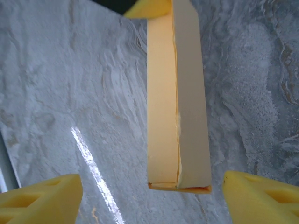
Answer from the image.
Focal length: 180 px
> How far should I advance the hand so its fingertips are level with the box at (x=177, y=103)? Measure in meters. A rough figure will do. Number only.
0.04
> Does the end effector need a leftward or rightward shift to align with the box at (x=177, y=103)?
right
